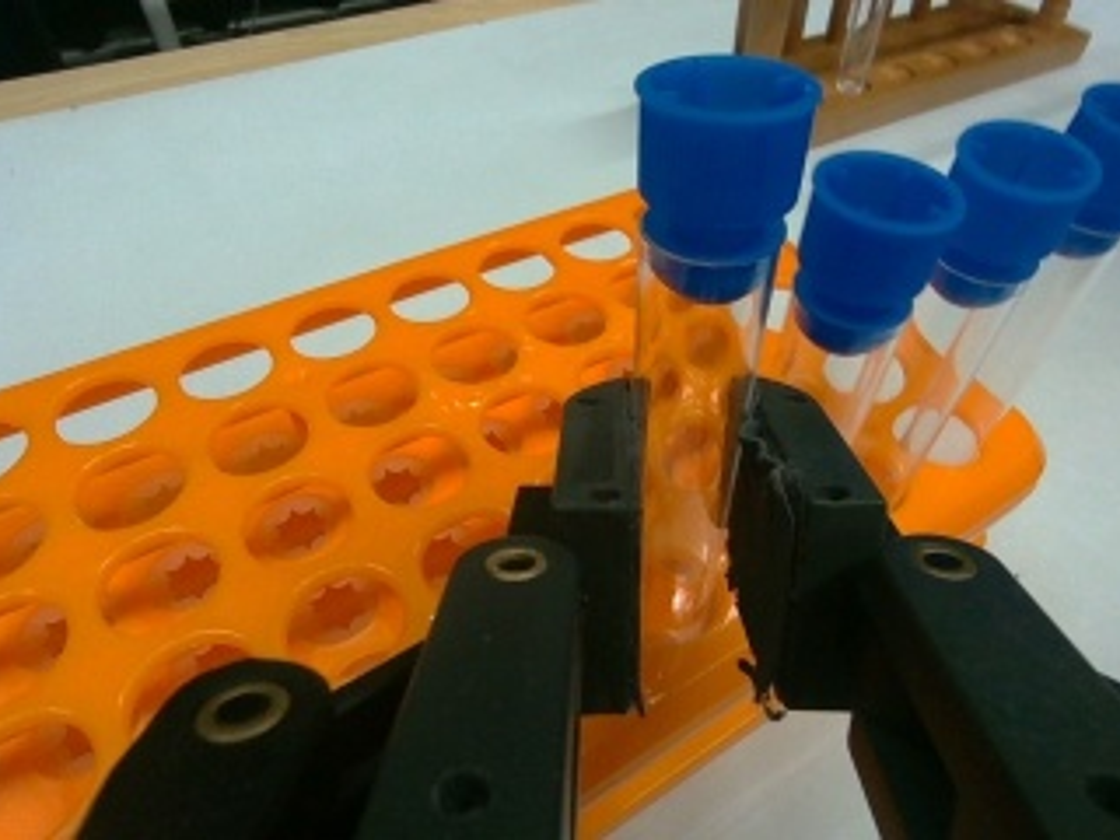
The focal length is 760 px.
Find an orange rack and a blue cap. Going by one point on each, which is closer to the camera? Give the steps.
Orange rack: at (208, 502), depth ≈ 13.1 cm
Blue cap: at (883, 218), depth ≈ 8.2 cm
Depths: 8.2 < 13.1
Closer: blue cap
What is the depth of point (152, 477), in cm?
13.6
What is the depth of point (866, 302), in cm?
8.6
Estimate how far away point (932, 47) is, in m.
0.375
